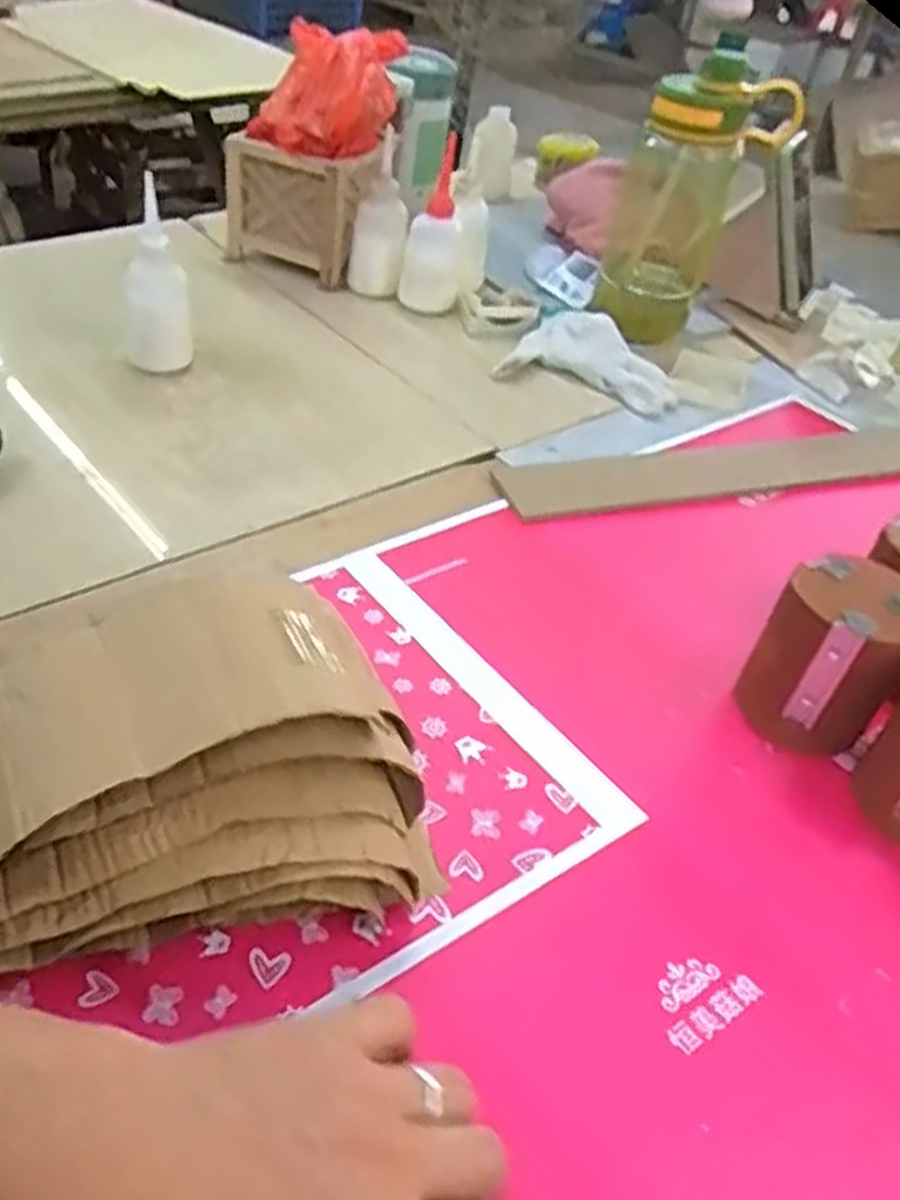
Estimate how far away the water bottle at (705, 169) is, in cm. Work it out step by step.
Endpoints: (789, 79), (623, 335)
True span ≈ 30.4 cm
Apparent span = sqrt((789 - 623)^2 + (335 - 79)^2) = 305 px
Focal length ≈ 950 px
Depth = focal length * true span / apparent span = 950 * 30.4 / 305 = 94.7 cm
